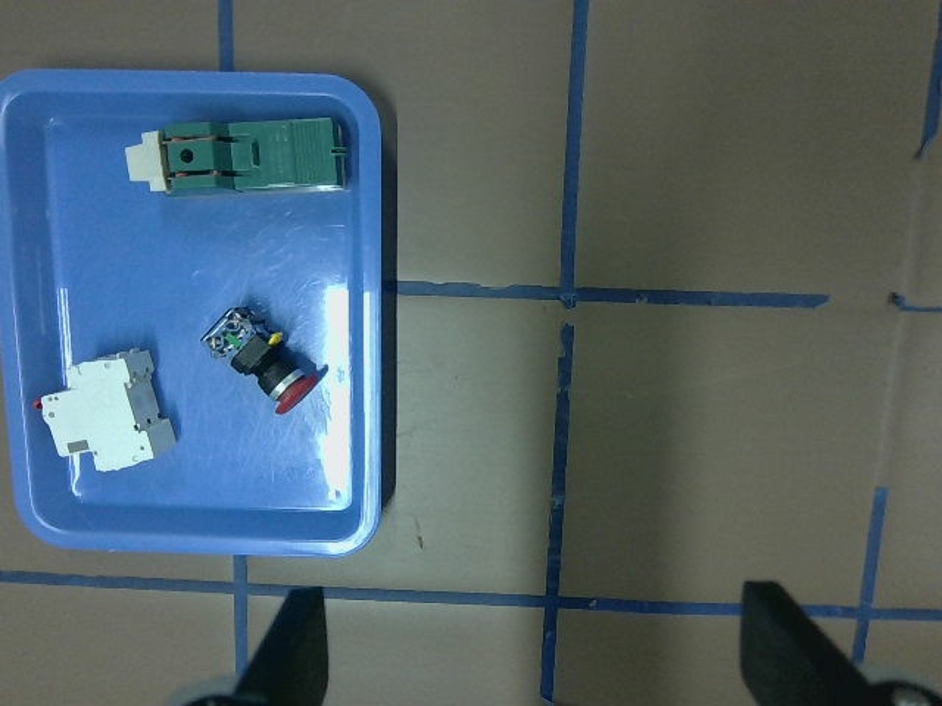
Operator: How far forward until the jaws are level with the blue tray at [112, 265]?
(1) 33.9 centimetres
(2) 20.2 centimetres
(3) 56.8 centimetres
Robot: 1
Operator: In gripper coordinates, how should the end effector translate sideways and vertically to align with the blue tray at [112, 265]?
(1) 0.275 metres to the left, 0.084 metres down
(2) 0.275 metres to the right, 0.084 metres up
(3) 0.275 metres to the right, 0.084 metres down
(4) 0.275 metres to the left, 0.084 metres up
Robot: 4
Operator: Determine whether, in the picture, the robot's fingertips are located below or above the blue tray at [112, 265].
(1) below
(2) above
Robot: 1
